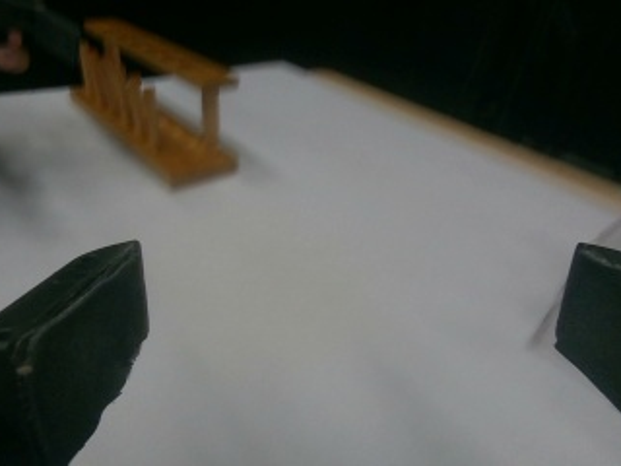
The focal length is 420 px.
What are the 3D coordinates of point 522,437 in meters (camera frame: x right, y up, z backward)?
(0.094, -0.091, -0.186)

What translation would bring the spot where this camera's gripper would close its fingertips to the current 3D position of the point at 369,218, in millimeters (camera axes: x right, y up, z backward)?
(35, 19, -194)

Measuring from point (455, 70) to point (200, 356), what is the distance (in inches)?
62.91

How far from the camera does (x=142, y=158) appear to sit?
345mm

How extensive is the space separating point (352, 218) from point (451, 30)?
56.39 inches

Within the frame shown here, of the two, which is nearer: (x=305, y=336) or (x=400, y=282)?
(x=305, y=336)

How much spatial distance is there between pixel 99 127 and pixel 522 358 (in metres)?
0.39

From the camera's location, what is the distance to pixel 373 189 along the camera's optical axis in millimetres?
342

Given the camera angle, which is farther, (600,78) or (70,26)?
(600,78)

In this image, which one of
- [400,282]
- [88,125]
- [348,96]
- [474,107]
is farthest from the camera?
[474,107]

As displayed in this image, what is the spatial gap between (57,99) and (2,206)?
0.625 feet

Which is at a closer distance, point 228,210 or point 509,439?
point 509,439

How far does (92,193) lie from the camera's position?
29.6cm

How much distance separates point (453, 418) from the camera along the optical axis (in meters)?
0.19

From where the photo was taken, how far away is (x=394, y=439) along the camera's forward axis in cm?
17.9

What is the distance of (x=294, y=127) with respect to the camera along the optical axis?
42.7cm

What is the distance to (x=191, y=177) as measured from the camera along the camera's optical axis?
1.061ft

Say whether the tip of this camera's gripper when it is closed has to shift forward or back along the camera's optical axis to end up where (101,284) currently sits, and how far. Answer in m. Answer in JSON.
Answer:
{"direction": "back", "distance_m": 0.044}

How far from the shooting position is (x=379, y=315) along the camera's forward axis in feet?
0.76

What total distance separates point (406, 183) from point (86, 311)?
12.55 inches

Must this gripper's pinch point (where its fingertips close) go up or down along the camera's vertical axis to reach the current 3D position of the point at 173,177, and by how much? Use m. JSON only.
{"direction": "up", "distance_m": 0.050}

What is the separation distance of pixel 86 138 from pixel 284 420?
0.30 meters

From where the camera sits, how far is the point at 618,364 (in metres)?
0.07

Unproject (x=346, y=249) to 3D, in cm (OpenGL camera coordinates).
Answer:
(2.3, -1.1, -27.5)

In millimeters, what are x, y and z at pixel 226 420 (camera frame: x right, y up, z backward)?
(-36, -79, -177)

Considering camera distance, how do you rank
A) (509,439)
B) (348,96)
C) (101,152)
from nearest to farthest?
(509,439)
(101,152)
(348,96)

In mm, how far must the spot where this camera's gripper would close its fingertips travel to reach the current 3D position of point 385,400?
108
